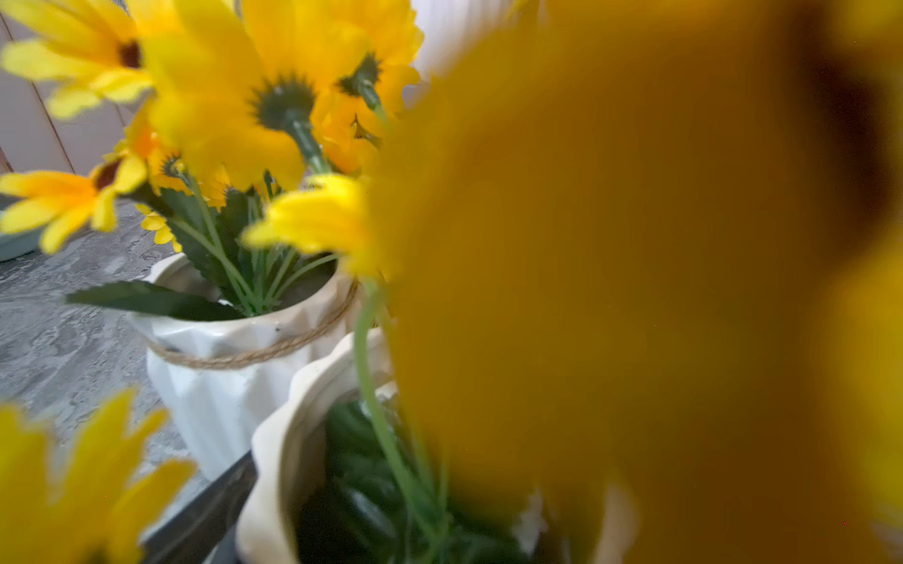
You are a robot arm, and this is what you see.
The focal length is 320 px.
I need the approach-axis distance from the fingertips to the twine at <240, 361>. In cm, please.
For the fingertips to be even with the twine at <240, 361>, the arm must advance 2 cm.

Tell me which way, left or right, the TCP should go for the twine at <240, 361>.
With the gripper as reference, the twine at <240, 361> sits to the left.

